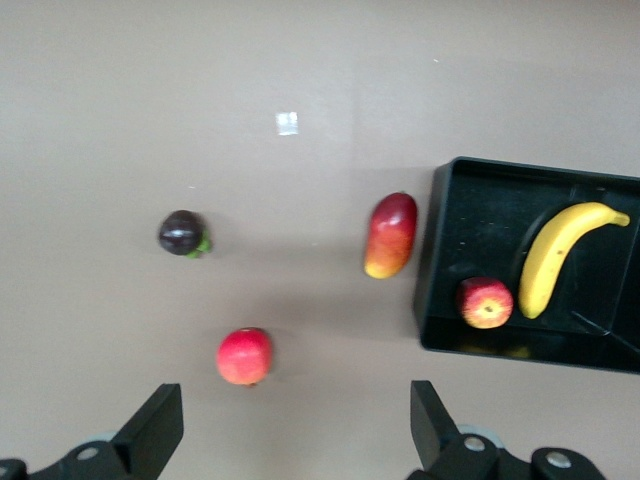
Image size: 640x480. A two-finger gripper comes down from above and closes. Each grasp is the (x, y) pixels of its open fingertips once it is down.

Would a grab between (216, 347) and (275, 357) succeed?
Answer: Yes

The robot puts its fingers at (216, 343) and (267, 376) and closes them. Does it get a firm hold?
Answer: Yes

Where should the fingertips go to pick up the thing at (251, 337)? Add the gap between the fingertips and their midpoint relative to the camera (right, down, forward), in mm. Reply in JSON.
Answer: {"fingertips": [[217, 342], [274, 366]], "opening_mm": 90, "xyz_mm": [-113, 160, 563]}

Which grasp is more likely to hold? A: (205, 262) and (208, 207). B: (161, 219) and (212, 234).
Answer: B

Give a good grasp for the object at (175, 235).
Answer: [[172, 205], [198, 258]]

